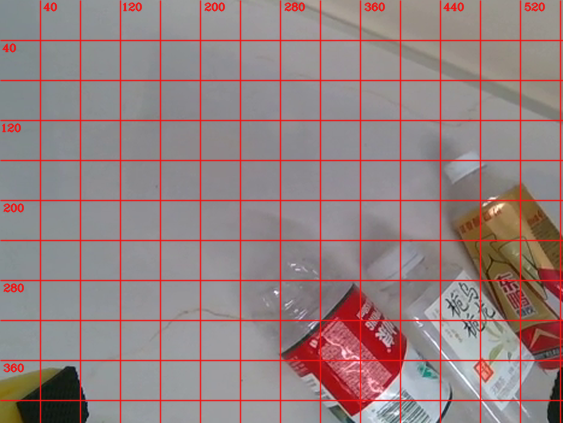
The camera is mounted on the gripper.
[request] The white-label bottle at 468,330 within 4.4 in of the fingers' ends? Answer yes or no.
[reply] No
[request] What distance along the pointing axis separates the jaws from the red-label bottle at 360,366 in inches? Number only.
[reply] 5.4
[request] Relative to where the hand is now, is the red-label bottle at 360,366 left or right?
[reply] right
